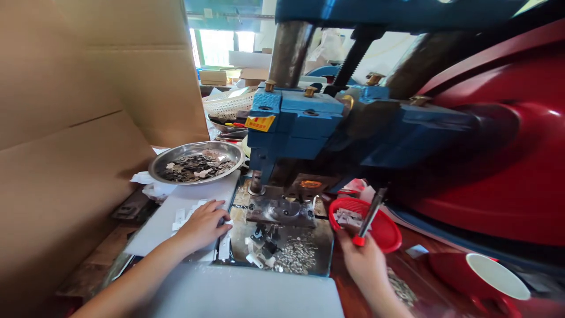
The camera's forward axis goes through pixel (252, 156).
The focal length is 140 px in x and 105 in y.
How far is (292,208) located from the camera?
13.33 inches

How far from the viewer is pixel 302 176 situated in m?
0.201

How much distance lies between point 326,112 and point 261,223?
1.238ft

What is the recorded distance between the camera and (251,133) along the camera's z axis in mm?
132

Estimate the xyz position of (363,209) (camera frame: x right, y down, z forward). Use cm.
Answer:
(38.2, 24.2, 47.4)

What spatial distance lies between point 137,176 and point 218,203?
9.20 inches

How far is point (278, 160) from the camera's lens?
21.8 centimetres

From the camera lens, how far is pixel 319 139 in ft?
0.431

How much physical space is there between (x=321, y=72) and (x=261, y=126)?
912 millimetres

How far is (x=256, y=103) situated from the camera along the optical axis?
12.4 cm

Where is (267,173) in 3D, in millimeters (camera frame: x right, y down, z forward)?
(27, 40, 251)

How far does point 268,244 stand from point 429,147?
1.198 feet

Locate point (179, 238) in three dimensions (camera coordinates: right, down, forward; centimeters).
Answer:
(-13.5, 20.3, 25.5)

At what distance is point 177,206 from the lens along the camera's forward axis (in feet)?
1.260

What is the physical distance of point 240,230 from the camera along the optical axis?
0.342m

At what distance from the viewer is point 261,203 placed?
0.395 m
